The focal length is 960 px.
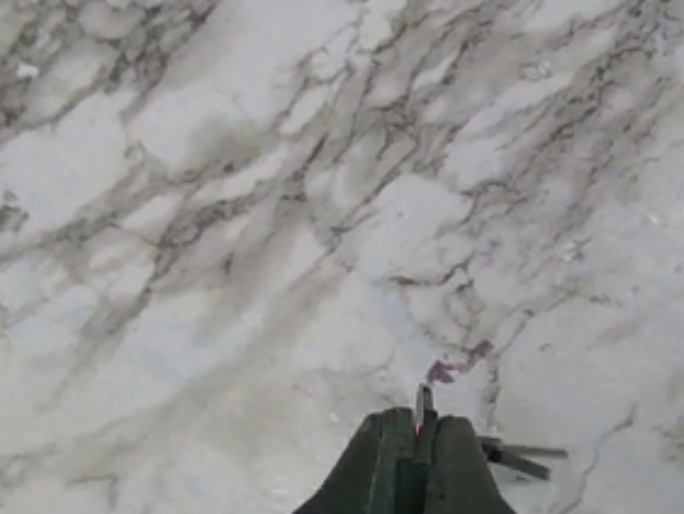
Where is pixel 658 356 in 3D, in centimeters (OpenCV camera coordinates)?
(10.7, 3.4, 31.1)

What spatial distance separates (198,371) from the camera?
1.117ft

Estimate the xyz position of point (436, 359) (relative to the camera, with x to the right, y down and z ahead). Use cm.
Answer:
(3.3, 3.5, 32.5)

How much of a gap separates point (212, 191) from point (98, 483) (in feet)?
0.36

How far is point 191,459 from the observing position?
1.093ft

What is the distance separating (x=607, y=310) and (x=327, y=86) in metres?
0.13

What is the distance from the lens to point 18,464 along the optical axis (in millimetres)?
344

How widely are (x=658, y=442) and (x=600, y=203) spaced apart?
0.09 m

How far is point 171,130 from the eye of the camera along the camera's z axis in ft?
1.20

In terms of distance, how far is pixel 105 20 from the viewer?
1.253 feet

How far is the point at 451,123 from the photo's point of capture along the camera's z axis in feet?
1.13

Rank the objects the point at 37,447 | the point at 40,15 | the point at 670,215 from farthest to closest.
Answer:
the point at 40,15, the point at 37,447, the point at 670,215

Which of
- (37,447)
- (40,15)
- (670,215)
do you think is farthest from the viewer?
(40,15)

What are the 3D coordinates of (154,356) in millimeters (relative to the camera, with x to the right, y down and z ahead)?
(-65, 36, 345)

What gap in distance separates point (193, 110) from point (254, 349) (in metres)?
0.09

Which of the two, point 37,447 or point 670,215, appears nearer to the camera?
point 670,215

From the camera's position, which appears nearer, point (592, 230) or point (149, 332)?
point (592, 230)

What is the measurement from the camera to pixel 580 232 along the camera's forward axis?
32.7 centimetres

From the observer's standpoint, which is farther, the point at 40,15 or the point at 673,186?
the point at 40,15

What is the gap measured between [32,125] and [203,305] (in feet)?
0.32

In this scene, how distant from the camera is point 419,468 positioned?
4.56 inches

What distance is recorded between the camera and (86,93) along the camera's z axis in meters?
0.38

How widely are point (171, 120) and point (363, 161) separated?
74mm
